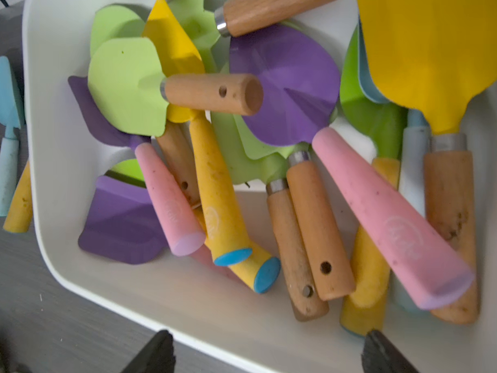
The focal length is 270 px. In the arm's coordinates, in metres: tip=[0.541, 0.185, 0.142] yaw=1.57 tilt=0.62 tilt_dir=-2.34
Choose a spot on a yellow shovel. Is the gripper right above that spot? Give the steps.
Yellow shovel: at (442, 24)
Where the gripper would land: (329, 276)
Gap right in the picture ≈ 0.052 m
Gap up in the picture ≈ 0.120 m
Picture right, in the arm's axes = (cos(yaw), sin(yaw)) = (cos(1.57), sin(1.57)) = (0.001, 1.000)
Picture up, in the arm's axes = (-sin(yaw), cos(yaw)) = (-1.000, 0.001)
Move = gap right × picture right + gap up × picture up = 0.052 × (0.001, 1.000) + 0.120 × (-1.000, 0.001) = (-0.120, 0.052) m
Goal = tip + move = (0.541, 0.185) + (-0.120, 0.052) = (0.421, 0.237) m
Length of the move = √((-0.120)² + 0.052²) = 0.131 m
Lined up (within 0.02 m)? 0.131 ≥ 0.02, so no
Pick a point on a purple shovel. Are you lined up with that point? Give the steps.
Purple shovel: at (391, 215)
Where the gripper would land: (329, 276)
Gap right in the picture ≈ 0.033 m
Gap up in the picture ≈ 0.038 m
Picture right, in the arm's axes = (cos(yaw), sin(yaw)) = (cos(1.57), sin(1.57)) = (0.001, 1.000)
Picture up, in the arm's axes = (-sin(yaw), cos(yaw)) = (-1.000, 0.001)
Move = gap right × picture right + gap up × picture up = 0.033 × (0.001, 1.000) + 0.038 × (-1.000, 0.001) = (-0.038, 0.033) m
Goal = tip + move = (0.541, 0.185) + (-0.038, 0.033) = (0.503, 0.218) m
Length of the move = √((-0.038)² + 0.033²) = 0.050 m
Lined up (within 0.02 m)? 0.050 ≥ 0.02, so no
